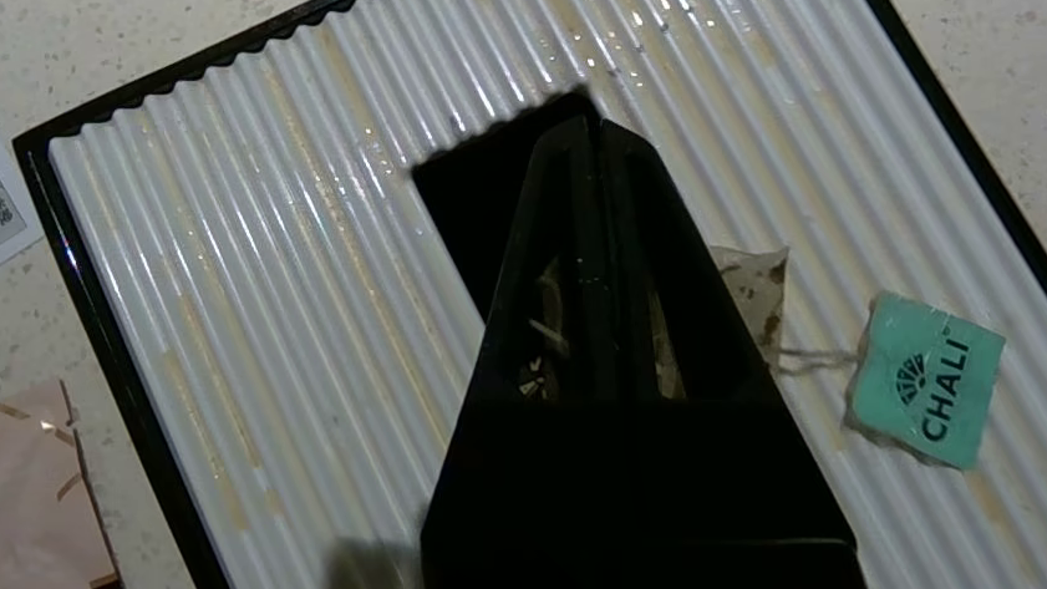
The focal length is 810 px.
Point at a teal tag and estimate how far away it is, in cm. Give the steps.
Position in the image: (929, 369)
Edges: (905, 444), (947, 313)
Apparent span = √((947 − 905)² + (444 − 313)²) = 138 px
Actual span ≈ 2.0 cm
Distance from the camera = focal length × actual span / apparent span = 810 × 2.0 / 138 = 11.7 cm
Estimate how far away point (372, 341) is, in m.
0.117
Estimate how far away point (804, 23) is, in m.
0.127
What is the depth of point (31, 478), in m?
0.251
